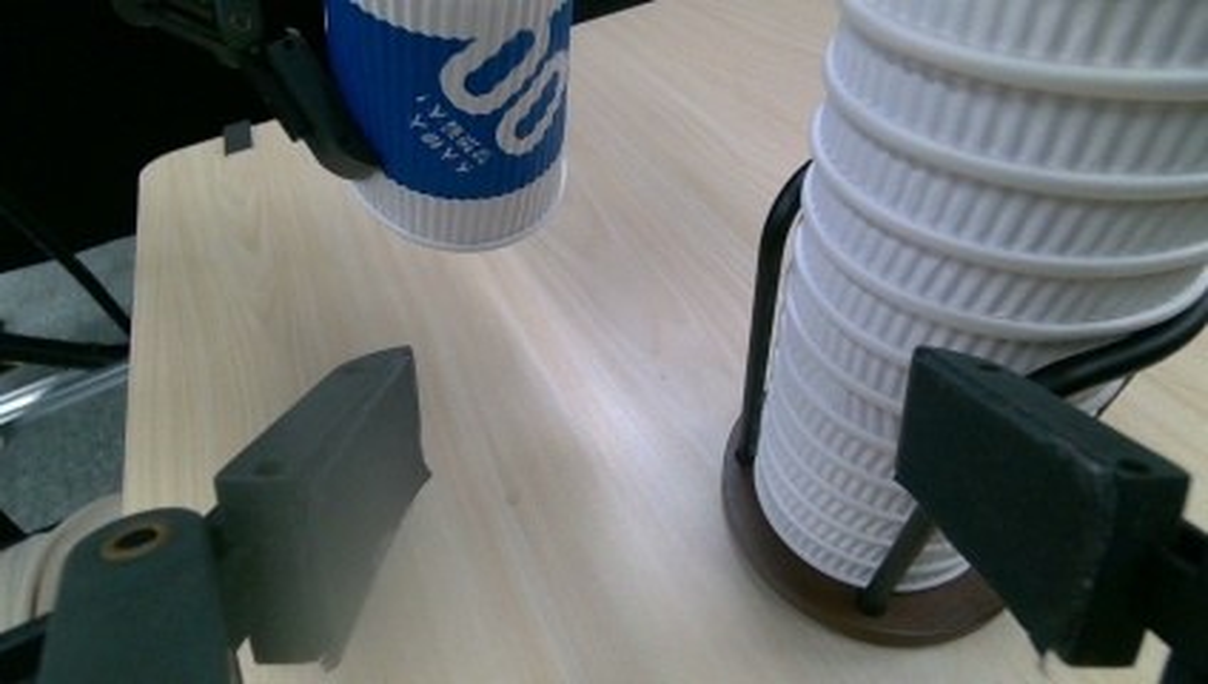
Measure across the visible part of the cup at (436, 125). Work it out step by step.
Physical span ~ 5.5 cm
Edges: (363, 125), (562, 125)
Apparent span = 562 - 363 = 199 px
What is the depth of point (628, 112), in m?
0.443
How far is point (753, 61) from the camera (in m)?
0.473
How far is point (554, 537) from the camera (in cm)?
23.5
